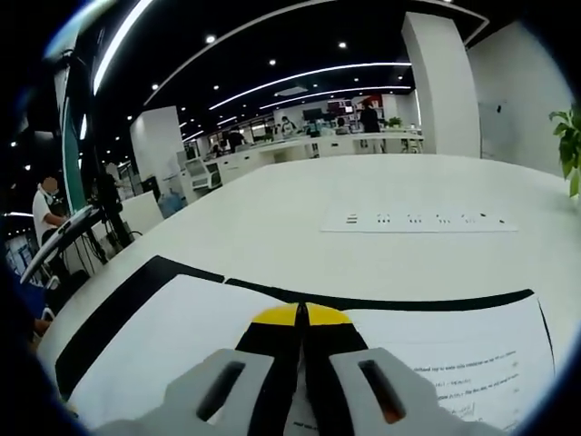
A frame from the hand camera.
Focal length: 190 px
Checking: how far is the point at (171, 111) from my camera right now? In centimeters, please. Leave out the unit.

337.5

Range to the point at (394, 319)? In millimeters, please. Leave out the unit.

95

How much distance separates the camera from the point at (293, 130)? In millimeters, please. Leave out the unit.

5132

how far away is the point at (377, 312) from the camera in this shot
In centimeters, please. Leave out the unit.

10.4

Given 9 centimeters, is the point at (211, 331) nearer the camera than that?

No.

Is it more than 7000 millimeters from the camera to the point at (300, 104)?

No.

